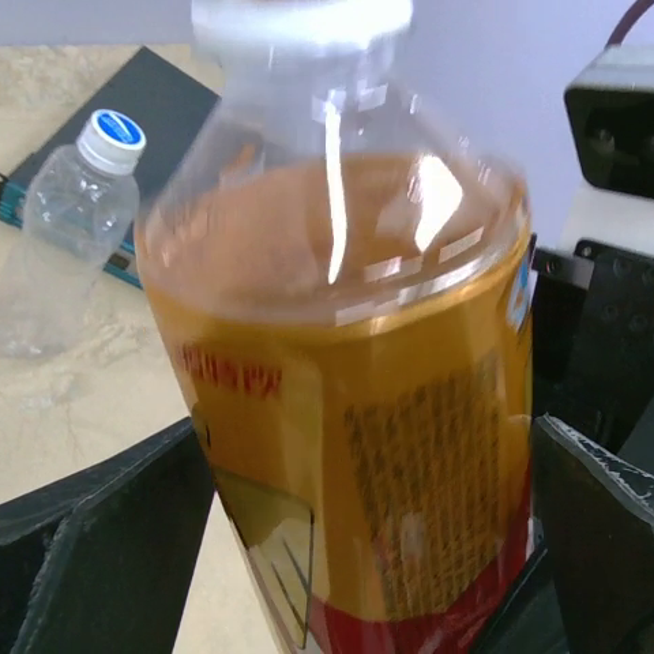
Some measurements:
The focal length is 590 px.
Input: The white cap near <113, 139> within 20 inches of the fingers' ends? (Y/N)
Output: Y
